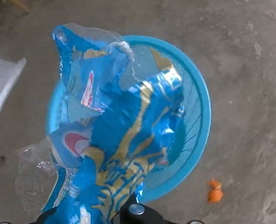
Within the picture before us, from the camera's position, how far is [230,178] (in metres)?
0.407

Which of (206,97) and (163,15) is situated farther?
(163,15)

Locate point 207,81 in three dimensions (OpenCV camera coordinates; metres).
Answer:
(0.181, -0.080, 0.479)

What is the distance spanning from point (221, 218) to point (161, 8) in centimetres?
61.9

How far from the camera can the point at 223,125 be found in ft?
1.453

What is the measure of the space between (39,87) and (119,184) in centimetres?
65.8

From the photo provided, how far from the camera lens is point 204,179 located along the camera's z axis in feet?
1.389

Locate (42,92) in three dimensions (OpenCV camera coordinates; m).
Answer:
(-0.326, -0.071, 0.617)

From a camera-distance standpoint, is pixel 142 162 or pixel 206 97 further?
pixel 206 97

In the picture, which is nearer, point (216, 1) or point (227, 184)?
point (227, 184)

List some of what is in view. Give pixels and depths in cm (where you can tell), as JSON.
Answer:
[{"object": "floor", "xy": [242, 10], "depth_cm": 49.7}, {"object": "blue basket", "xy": [199, 118]}]

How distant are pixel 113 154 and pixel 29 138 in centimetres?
63.1

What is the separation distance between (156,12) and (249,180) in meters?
0.539

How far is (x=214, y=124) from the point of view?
44.9cm

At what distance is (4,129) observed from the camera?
2.087 feet

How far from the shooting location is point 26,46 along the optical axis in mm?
715

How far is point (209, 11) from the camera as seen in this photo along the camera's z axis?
1.726 feet

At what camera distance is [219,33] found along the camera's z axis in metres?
0.500
